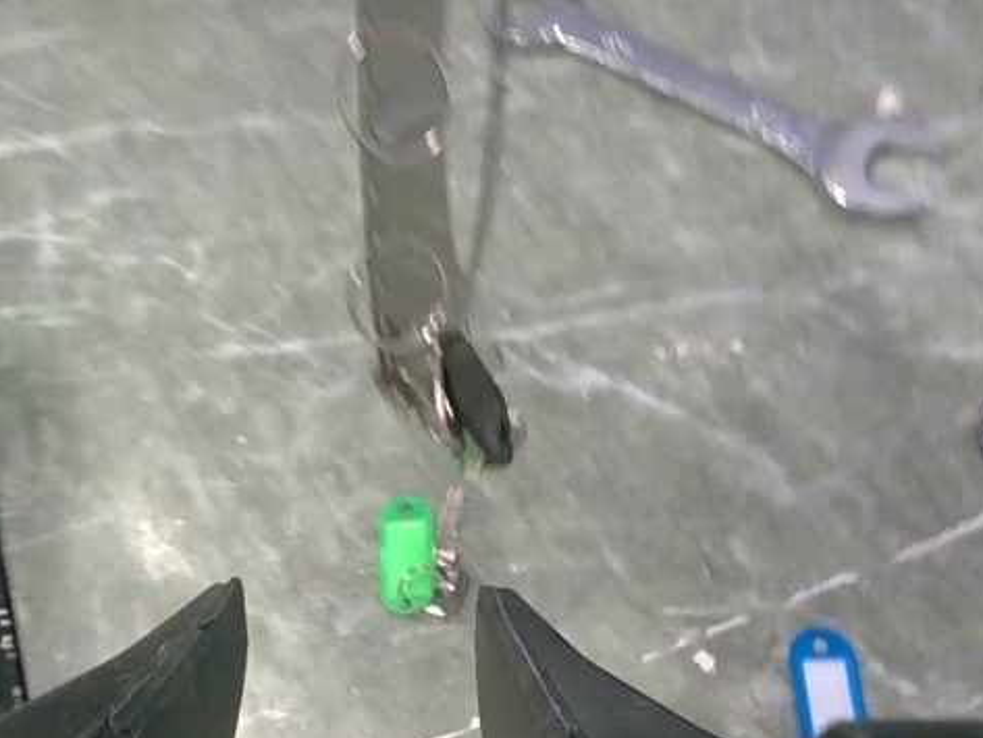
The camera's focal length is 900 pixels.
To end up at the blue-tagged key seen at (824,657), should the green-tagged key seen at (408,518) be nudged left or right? right
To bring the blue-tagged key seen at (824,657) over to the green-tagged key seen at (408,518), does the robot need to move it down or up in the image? up
